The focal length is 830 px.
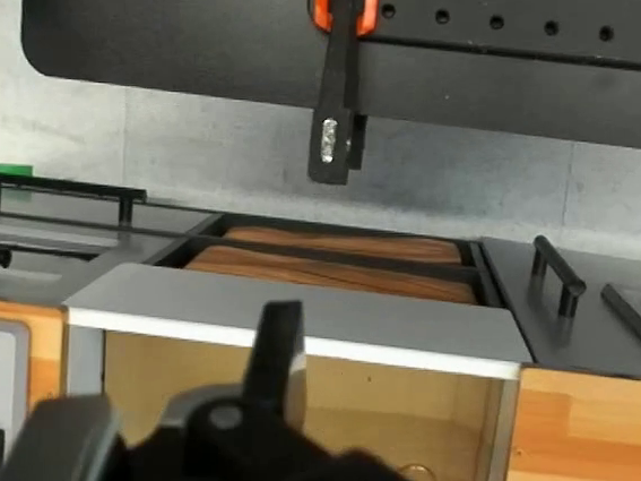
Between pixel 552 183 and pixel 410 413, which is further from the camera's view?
pixel 552 183

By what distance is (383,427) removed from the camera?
2.284 ft

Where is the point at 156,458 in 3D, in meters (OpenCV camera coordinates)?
(-0.022, 0.030, 0.115)

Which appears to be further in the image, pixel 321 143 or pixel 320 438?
pixel 320 438

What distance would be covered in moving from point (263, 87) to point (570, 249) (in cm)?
78.2

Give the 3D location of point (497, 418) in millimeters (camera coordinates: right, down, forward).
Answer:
(133, 133, 613)

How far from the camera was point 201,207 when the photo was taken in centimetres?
116.8

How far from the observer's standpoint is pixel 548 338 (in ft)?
2.092

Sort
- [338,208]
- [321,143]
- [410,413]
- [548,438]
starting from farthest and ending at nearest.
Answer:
[338,208] → [410,413] → [548,438] → [321,143]

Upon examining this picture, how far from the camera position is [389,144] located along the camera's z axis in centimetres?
111.8

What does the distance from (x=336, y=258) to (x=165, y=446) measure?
0.804 meters

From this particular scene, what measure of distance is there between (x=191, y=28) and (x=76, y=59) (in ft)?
0.199

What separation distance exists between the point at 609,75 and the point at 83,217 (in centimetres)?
71.5

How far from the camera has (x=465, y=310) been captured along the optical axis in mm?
700

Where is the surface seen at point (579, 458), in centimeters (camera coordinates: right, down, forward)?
(18.3, 15.5, 57.3)

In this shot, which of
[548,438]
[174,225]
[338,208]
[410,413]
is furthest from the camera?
[338,208]

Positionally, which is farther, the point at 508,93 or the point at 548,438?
the point at 548,438

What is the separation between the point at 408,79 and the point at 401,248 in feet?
1.997

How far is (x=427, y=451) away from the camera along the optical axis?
694 mm

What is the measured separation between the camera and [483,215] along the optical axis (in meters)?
1.111

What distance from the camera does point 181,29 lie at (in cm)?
40.9

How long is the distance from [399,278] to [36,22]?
0.506m

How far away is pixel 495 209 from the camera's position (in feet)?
3.634
